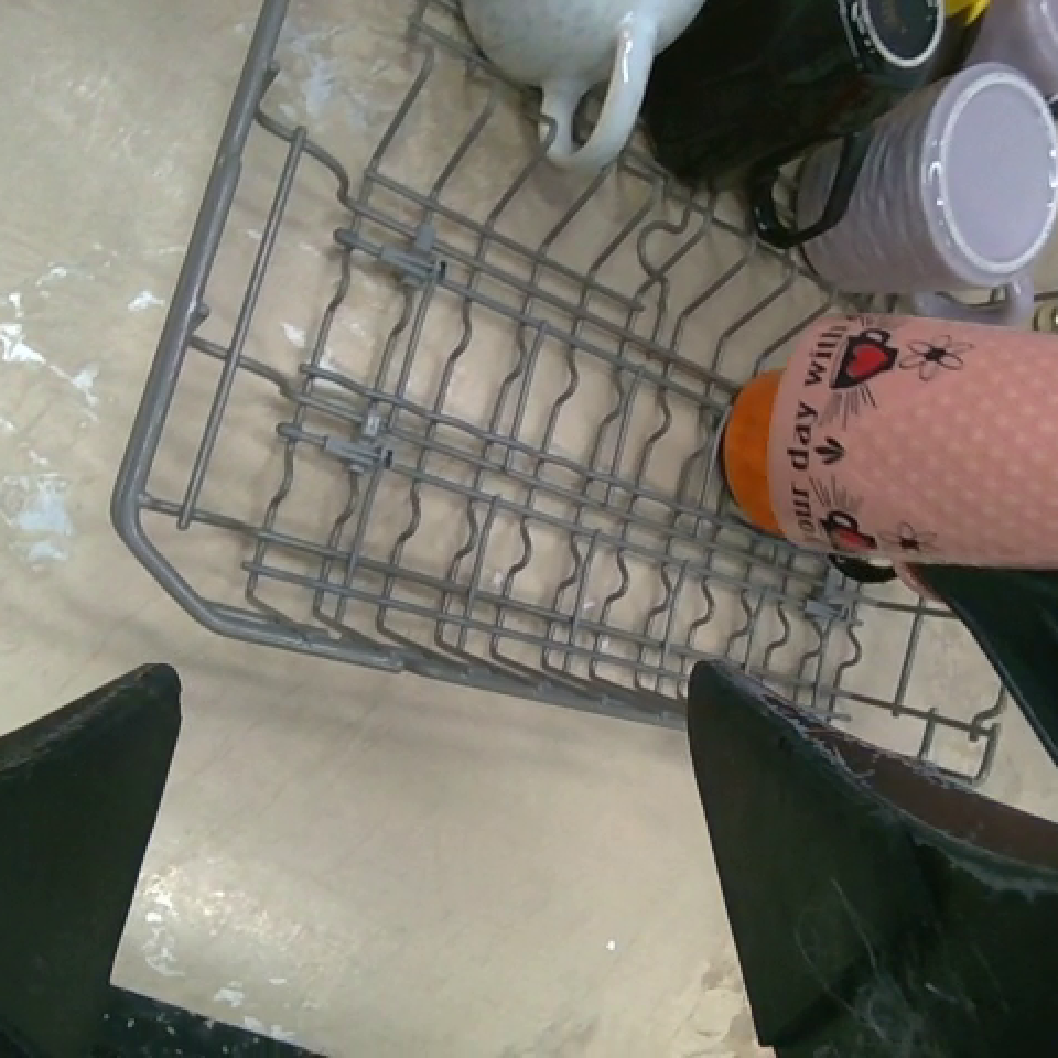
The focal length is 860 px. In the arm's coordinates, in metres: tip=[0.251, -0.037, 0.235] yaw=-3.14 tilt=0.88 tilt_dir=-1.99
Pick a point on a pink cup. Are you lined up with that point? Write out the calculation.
Pink cup: at (951, 441)
Spot straight below the gripper: (210, 573)
Gap right in the picture ≈ 0.135 m
Gap up in the picture ≈ 0.045 m
Picture right, in the arm's axes = (cos(yaw), sin(yaw)) = (cos(-3.14), sin(-3.14)) = (-1.000, -0.002)
Picture up, in the arm's axes = (-sin(yaw), cos(yaw)) = (0.002, -1.000)
Move = gap right * picture right + gap up * picture up = 0.135 * (-1.000, -0.002) + 0.045 * (0.002, -1.000) = (-0.135, -0.045) m
New position = tip + move = (0.251, -0.037) + (-0.135, -0.045) = (0.116, -0.082) m
Distance to move = sqrt((-0.135)^2 + (-0.045)^2) = 0.142 m
Lined up (within 0.02 m)? 0.142 >= 0.02, so no
